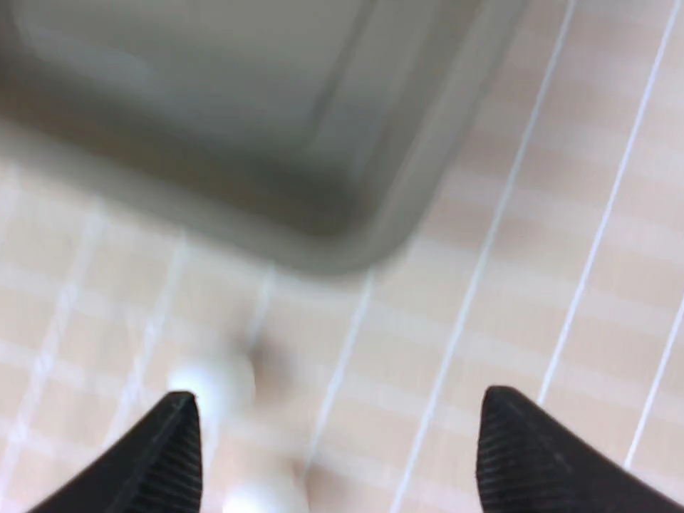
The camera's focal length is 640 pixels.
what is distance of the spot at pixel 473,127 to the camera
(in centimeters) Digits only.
31.5

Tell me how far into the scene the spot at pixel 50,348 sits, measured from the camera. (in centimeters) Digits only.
31.6

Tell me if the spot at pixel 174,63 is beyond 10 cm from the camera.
yep

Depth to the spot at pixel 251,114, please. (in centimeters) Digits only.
32.0

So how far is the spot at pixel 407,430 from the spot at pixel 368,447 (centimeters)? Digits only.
2.1

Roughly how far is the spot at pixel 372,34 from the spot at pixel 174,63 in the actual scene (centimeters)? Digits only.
10.0

